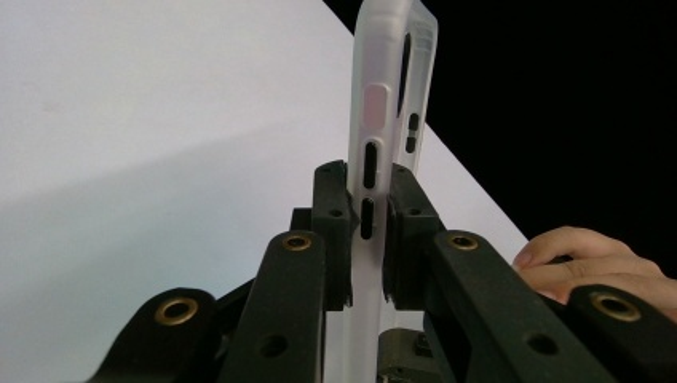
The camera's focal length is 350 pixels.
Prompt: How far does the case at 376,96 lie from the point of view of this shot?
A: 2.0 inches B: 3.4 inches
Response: B

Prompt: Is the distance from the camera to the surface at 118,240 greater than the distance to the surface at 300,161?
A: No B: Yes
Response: A

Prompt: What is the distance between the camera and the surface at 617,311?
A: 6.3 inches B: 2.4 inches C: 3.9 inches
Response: B

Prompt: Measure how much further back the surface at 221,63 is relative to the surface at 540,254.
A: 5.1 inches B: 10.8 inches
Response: A

